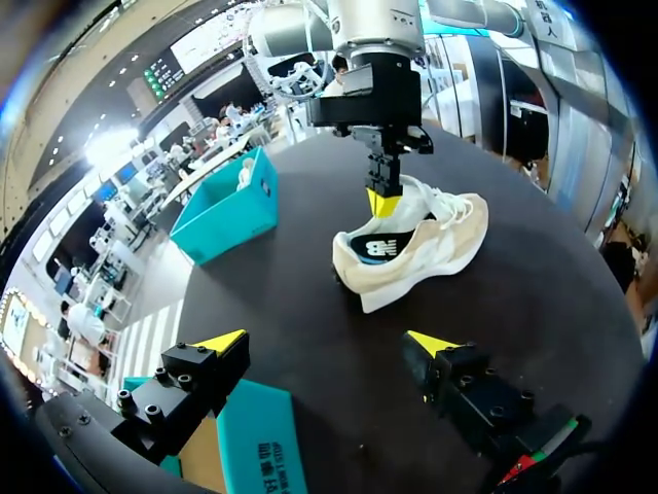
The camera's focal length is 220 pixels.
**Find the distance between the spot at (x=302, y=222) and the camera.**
52.9 centimeters

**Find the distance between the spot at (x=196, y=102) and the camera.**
433.6 centimeters

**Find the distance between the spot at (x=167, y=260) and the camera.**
273.1 centimeters

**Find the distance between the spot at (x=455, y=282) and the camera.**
29.1 centimeters

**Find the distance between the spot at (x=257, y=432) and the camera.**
16.8 centimeters

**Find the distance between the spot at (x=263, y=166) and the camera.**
65.0 centimeters

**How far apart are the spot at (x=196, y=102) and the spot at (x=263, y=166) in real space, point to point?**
653.0 centimeters

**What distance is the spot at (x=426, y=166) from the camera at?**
50.2 centimeters

